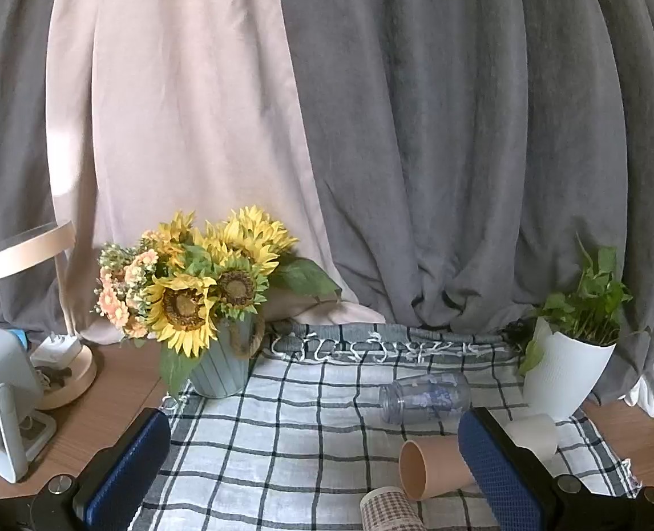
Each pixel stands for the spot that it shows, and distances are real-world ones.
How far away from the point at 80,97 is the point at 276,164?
1.310 feet

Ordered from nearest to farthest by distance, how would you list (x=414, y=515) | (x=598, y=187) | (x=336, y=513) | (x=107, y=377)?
(x=414, y=515), (x=336, y=513), (x=598, y=187), (x=107, y=377)

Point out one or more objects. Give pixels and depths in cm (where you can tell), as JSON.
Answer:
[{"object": "clear printed glass", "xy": [423, 396]}, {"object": "tan cup", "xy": [432, 469], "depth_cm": 31.1}, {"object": "white cup", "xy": [538, 432], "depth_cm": 35.2}, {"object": "white potted plant", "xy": [566, 368], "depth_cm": 40.0}, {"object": "lamp", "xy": [32, 260], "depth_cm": 36.4}, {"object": "sunflower vase", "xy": [218, 357], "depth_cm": 46.1}]

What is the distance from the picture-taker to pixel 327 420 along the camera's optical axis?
1.517 feet

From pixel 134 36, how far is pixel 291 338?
1.959 feet

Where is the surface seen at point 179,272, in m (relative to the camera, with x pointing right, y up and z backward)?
(-0.162, -0.005, -0.363)

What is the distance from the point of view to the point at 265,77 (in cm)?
48.8

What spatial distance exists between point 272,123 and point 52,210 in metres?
0.52

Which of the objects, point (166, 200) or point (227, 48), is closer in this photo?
point (227, 48)

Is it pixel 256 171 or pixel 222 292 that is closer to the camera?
pixel 222 292

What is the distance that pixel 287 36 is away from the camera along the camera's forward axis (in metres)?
0.50

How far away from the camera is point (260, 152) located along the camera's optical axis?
1.633 feet

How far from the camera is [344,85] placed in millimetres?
463

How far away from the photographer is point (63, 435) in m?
0.38

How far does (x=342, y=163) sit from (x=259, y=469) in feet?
1.47

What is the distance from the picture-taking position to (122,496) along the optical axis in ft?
0.21

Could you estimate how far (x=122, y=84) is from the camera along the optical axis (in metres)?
0.45

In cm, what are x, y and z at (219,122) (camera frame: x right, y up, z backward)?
(-16.5, 23.1, -50.6)
